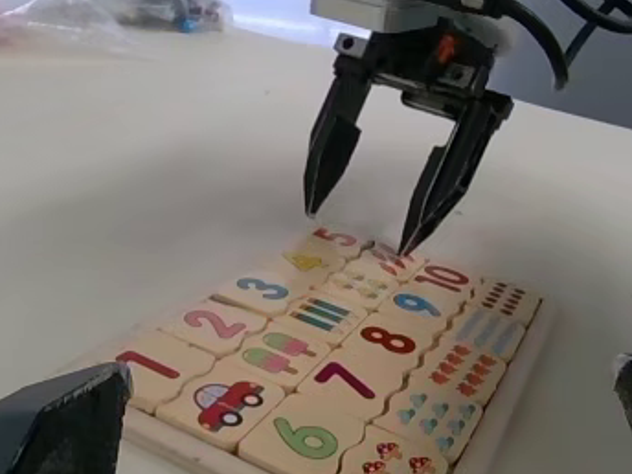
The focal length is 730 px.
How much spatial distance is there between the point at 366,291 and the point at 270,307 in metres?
0.050

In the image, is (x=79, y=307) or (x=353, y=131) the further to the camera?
(x=353, y=131)

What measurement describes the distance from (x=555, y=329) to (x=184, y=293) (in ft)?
0.530

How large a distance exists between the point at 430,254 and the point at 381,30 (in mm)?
122

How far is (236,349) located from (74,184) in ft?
0.555

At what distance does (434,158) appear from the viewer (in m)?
0.347

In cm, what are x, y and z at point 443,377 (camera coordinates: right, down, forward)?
(4.6, 5.0, 25.5)

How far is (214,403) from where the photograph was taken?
0.712ft

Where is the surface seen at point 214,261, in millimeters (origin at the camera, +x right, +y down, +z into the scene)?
(-45, 11, 316)

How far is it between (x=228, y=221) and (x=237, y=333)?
0.114 meters

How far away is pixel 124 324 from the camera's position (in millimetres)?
255

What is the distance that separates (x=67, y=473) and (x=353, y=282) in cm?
24.4

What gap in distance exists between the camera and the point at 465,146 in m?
0.337

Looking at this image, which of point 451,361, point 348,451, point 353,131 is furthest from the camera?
point 353,131

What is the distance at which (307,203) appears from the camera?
38.1 centimetres

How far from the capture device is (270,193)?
409 millimetres

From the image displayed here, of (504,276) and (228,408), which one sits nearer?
(228,408)

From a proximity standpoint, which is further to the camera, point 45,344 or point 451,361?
point 451,361

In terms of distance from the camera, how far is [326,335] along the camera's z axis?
0.268m

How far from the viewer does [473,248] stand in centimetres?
38.8

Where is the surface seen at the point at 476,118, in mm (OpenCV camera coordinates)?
(73, -54, 337)

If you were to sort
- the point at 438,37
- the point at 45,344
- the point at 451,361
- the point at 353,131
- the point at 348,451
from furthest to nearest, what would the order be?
1. the point at 353,131
2. the point at 438,37
3. the point at 451,361
4. the point at 45,344
5. the point at 348,451

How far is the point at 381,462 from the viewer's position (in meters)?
0.205
